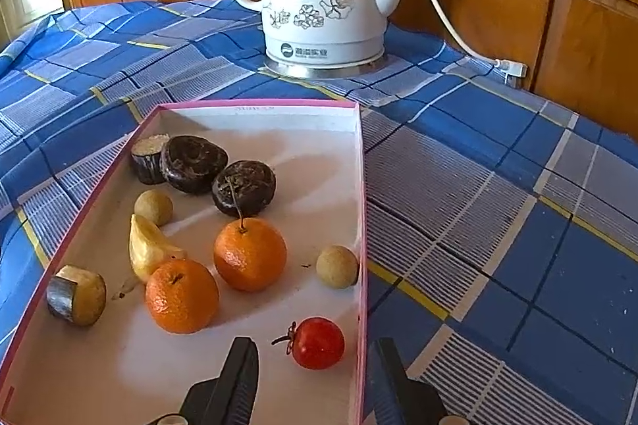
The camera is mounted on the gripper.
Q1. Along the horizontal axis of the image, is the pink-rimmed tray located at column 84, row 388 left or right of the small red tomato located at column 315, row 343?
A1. left

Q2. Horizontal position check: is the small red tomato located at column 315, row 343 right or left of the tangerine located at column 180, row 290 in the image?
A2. right

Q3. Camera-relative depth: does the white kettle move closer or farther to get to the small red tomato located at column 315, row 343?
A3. closer

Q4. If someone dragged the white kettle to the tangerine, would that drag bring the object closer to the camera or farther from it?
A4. closer

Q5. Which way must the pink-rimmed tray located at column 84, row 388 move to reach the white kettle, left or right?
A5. right

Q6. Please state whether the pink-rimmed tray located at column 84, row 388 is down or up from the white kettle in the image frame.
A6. down

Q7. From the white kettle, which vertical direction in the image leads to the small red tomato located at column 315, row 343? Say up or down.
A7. down

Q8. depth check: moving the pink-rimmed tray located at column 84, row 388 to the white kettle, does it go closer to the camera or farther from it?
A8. farther

